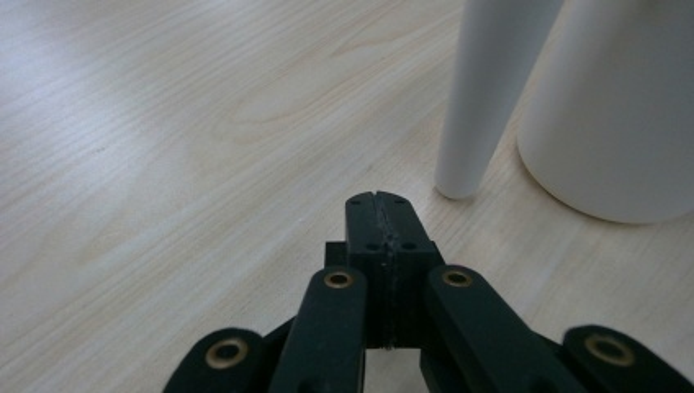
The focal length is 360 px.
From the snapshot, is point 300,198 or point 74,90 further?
point 74,90

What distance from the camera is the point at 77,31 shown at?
0.754 feet

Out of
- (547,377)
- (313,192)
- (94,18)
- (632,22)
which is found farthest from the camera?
(94,18)

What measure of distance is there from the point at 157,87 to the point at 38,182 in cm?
7.3

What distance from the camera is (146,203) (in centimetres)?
15.1

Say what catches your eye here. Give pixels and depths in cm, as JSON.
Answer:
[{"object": "cup", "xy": [614, 107], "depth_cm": 10.4}, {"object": "handle", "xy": [491, 90], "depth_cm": 9.6}]

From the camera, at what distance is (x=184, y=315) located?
12.4 cm

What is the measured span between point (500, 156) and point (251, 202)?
11.0 cm

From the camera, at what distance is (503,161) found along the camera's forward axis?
6.12 inches

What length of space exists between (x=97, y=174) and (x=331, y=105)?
0.374 ft

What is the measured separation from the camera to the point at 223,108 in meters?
0.182

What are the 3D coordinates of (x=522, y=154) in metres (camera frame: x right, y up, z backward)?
(0.074, 0.018, -0.149)

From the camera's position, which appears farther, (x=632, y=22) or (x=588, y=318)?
(x=588, y=318)

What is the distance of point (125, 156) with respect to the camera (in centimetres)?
16.7

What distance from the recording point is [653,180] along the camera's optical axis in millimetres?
114

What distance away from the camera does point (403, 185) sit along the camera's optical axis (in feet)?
0.494

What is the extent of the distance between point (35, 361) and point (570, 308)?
0.180m

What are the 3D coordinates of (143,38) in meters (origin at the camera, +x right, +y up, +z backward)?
(-0.129, 0.100, -0.223)
